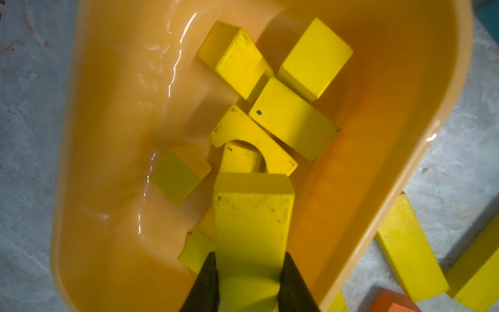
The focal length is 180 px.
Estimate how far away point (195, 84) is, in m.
0.140
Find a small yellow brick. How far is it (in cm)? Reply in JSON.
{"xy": [182, 169], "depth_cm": 12.8}
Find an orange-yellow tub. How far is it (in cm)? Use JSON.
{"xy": [148, 100], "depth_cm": 12.8}
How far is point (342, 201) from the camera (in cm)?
10.5
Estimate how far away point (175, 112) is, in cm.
14.6
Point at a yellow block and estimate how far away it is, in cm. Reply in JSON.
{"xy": [314, 62], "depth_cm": 10.4}
